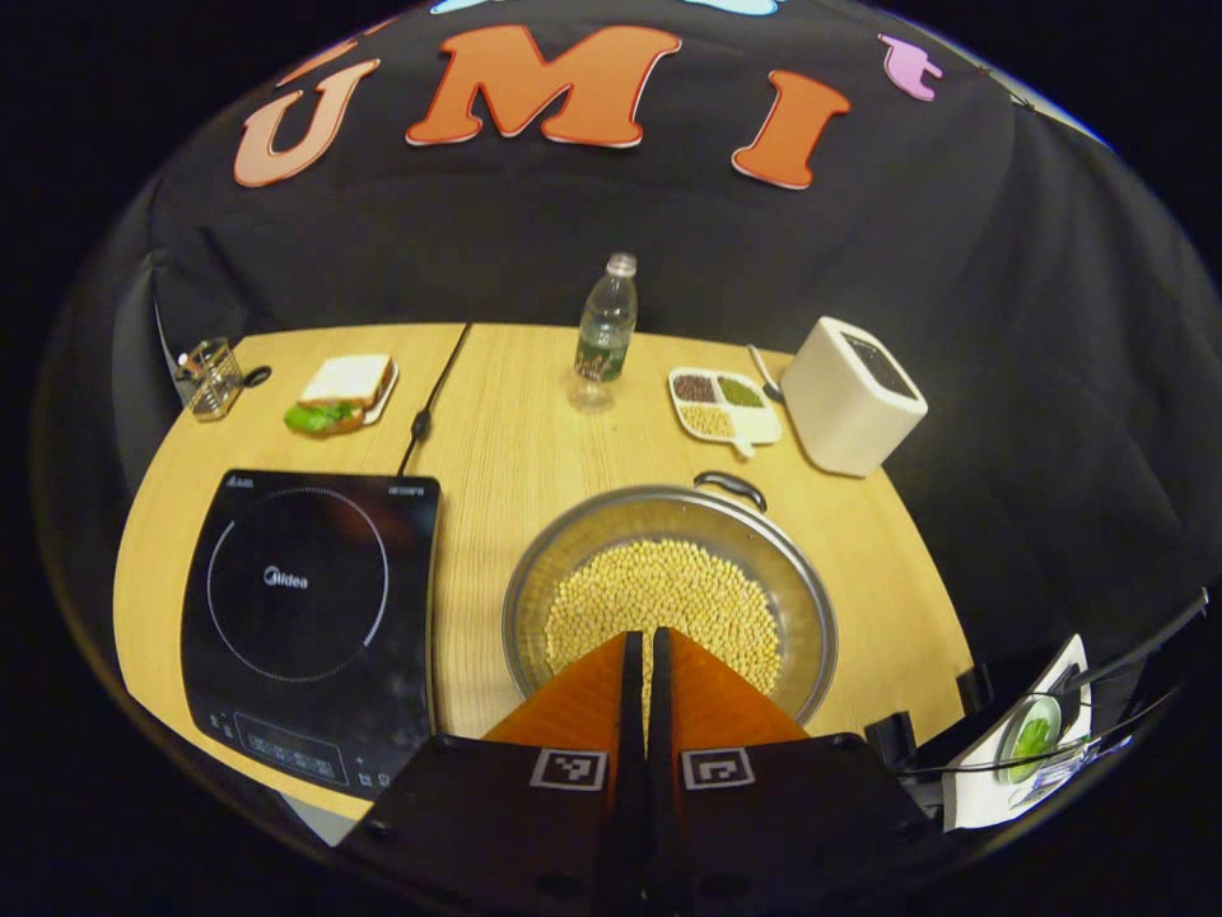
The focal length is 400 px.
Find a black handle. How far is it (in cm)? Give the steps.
Position in the image: (718, 479)
Edges: (699, 474), (767, 501)
Size in the image = √((767 − 699)² + (501 − 474)²) = 73 px
Physical size ≈ 8.0 cm
Depth = focal length × physical size / size in the image = 400 × 8.0 / 73 = 43.8 cm
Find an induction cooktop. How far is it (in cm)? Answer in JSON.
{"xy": [311, 571], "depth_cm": 23.0}
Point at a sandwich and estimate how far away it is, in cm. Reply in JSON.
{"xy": [350, 383], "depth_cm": 39.3}
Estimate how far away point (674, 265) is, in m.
0.61
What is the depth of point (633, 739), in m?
0.07
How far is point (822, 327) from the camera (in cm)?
49.7
